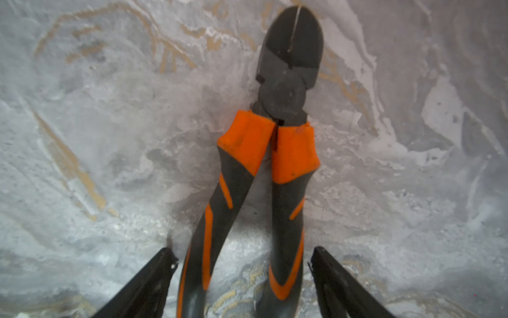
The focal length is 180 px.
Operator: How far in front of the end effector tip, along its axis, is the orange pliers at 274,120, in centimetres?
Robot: That'd be 0.7 centimetres.
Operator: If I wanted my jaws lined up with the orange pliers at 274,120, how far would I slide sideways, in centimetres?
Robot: For the orange pliers at 274,120: 1.1 centimetres right.
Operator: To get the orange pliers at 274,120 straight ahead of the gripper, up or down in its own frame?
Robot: Move up.
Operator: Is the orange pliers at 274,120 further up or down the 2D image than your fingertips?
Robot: The orange pliers at 274,120 is further up in the 2D image.
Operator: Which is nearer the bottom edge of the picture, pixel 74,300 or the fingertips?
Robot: Pixel 74,300 is closer to the bottom edge than the fingertips.
